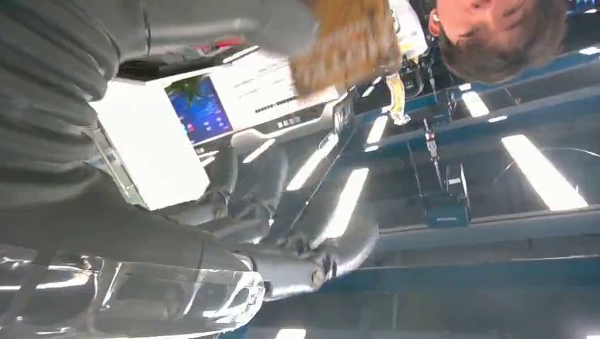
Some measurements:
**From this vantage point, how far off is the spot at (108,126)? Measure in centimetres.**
The camera is 276.6 cm from the spot at (108,126).

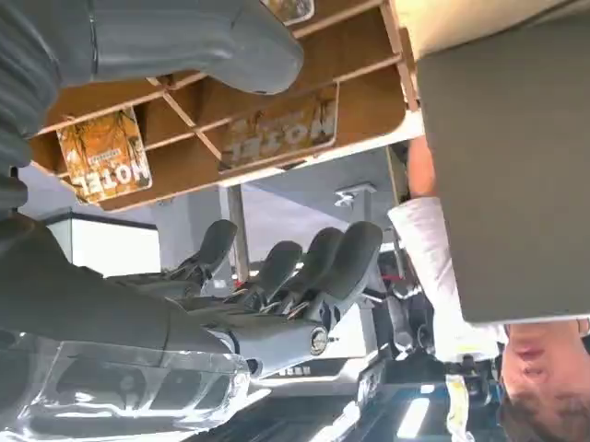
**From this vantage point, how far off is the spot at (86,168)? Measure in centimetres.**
The camera is 22.0 cm from the spot at (86,168).

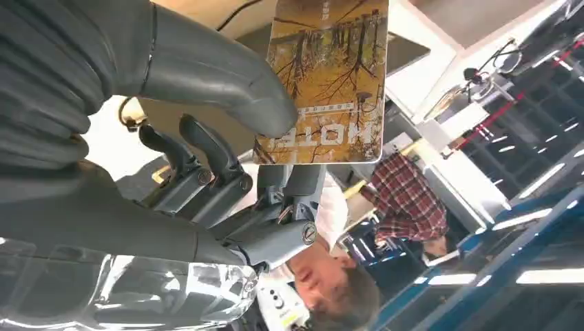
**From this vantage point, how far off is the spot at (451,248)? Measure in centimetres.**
The camera is 202.2 cm from the spot at (451,248).

